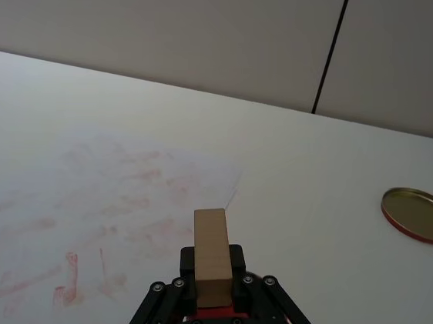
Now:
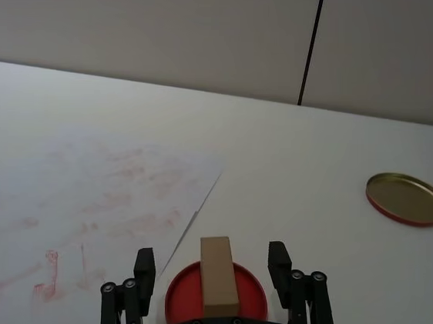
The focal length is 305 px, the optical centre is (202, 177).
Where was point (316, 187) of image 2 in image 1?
[332, 199]
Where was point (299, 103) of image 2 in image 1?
[313, 111]
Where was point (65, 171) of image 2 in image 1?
[82, 171]
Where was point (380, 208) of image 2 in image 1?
[397, 224]
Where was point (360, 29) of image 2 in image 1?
[381, 41]
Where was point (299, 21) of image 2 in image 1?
[320, 29]
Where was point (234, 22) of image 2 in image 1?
[254, 27]
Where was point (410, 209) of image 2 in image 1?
[425, 226]
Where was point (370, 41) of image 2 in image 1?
[390, 53]
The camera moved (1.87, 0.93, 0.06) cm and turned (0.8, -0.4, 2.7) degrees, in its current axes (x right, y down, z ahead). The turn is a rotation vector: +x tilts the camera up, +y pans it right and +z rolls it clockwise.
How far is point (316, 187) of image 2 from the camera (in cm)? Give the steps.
Same point in image 1: (332, 199)
Lens distortion: small
With the camera's turn undone = (332, 199) rotated by (-0.8, 0.4, -2.7) degrees = (336, 197)
Shift in x = 336 − 316 = 20 px
Pixels from centre = 336 − 202 = 134 px
Depth = (focal length × move right − pixels from centre × move ahead) / shift = (305 × 1.87 − 134 × 0.06) / 20 = (570.35 − 8.04) / 20 = 562.31 / 20 = 28.1 cm
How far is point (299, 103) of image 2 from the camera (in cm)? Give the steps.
Same point in image 1: (313, 111)
Lens distortion: small
With the camera's turn undone = (313, 111) rotated by (-0.8, 0.4, -2.7) degrees = (312, 110)
Shift in x = 312 − 299 = 13 px
Pixels from centre = 312 − 202 = 110 px
Depth = (focal length × move right − pixels from centre × move ahead) / shift = (305 × 1.87 − 110 × 0.06) / 13 = (570.35 − 6.6) / 13 = 563.75 / 13 = 43.4 cm
